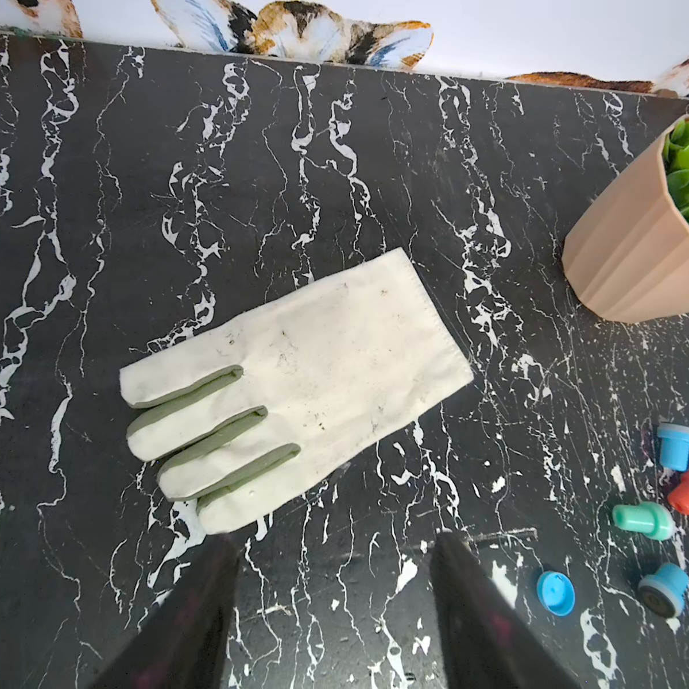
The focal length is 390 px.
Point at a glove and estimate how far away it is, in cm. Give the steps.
Pixel: (287, 388)
Endpoints: (156, 459), (444, 325)
Size in pixels = √((444 − 156)² + (459 − 325)²) = 318 px
Actual size ≈ 24.6 cm
Depth = focal length × actual size ÷ size in pixels = 390 × 24.6 ÷ 318 = 30.2 cm
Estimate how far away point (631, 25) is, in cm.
44.0
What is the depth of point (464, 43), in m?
0.442
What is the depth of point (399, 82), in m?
0.425
